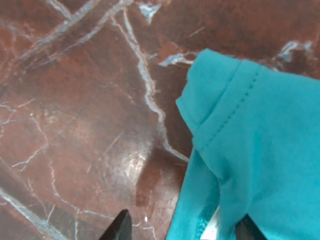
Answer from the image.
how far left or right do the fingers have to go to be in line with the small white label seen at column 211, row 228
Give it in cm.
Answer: Right 1.5 cm
